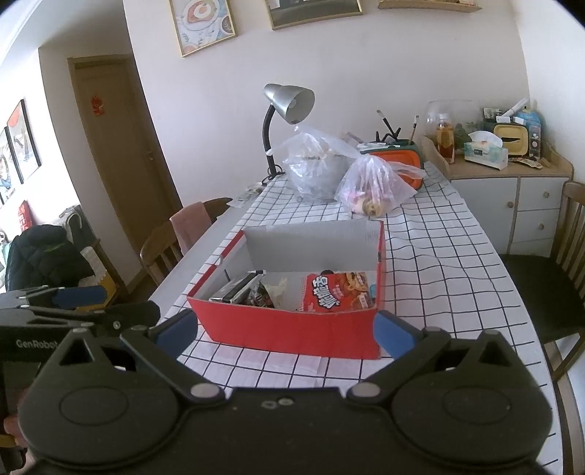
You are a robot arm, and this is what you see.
further back: the spot at pixel (x=139, y=211) or the spot at pixel (x=298, y=371): The spot at pixel (x=139, y=211)
est. distance the spot at pixel (x=350, y=49) to the spot at pixel (x=298, y=371): 1071 mm
farthest of the spot at pixel (x=517, y=262) and the spot at pixel (x=135, y=242): The spot at pixel (x=135, y=242)
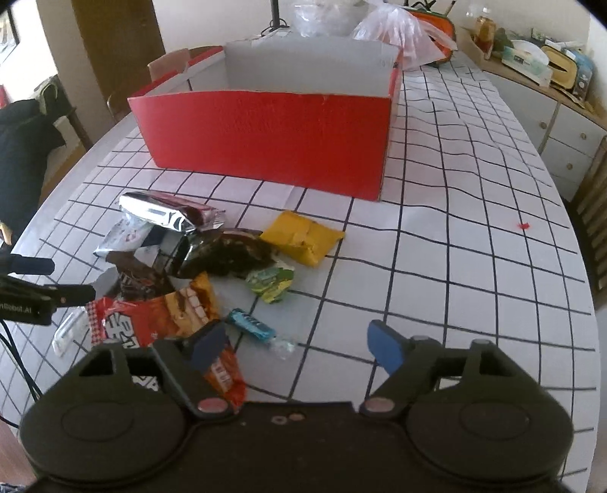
further back: the spot at pixel (x=414, y=102) or the spot at pixel (x=154, y=225): The spot at pixel (x=414, y=102)
est. distance the spot at pixel (x=82, y=199) to the spot at pixel (x=302, y=116): 323 mm
farthest of the spot at pixel (x=242, y=125) and the spot at pixel (x=82, y=199): The spot at pixel (x=82, y=199)
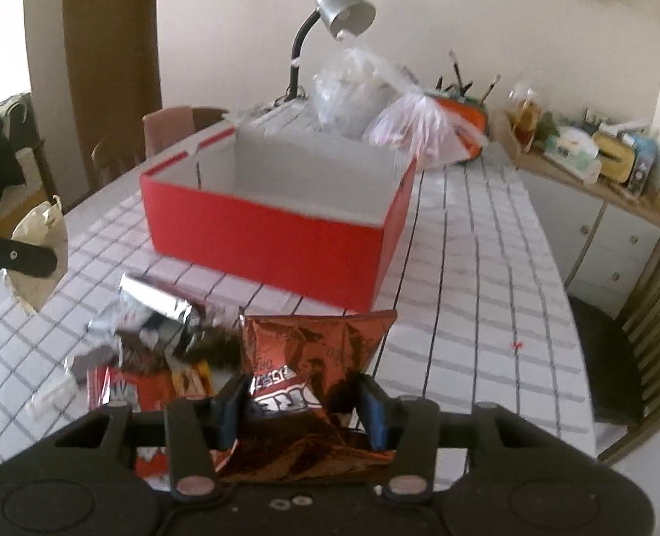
further back: the spot at pixel (x=71, y=174) or the spot at pixel (x=47, y=118): The spot at pixel (x=71, y=174)
est. distance the spot at pixel (x=28, y=197) to the spot at pixel (x=31, y=118): 471 mm
farthest of the spot at pixel (x=28, y=197) and the spot at pixel (x=215, y=312): The spot at pixel (x=28, y=197)
